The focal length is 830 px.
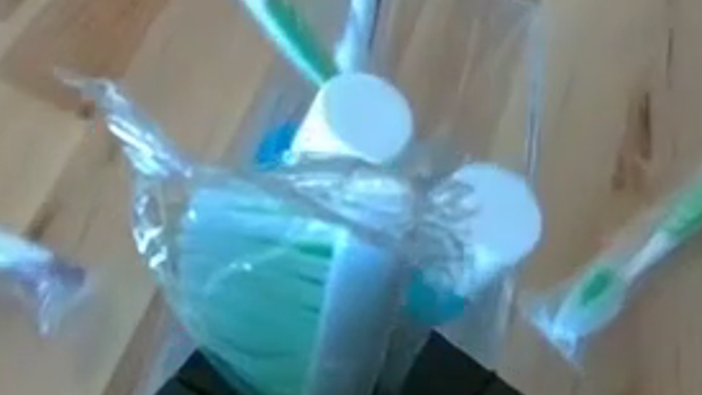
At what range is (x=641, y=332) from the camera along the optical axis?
295 millimetres

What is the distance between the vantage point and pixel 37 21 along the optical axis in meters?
0.275

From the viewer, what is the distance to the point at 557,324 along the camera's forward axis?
0.281 meters

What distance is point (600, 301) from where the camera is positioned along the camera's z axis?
0.944 ft

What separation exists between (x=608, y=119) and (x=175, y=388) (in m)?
0.289

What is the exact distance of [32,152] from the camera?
253 millimetres

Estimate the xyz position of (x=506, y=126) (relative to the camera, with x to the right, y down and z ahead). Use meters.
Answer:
(0.055, -0.026, 0.318)

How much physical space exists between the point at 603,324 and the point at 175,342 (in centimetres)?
14.3

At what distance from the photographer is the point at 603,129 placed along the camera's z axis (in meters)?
0.332

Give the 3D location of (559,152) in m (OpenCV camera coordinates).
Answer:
(0.075, -0.017, 0.320)

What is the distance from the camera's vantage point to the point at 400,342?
0.264ft

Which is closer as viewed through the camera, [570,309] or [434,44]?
[570,309]

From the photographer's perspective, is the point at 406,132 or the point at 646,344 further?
the point at 646,344

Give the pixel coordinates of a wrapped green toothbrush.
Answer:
[301,291]

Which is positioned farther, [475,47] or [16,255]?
[475,47]

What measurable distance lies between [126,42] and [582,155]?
172 mm

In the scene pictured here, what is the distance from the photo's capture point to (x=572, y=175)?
12.46 inches
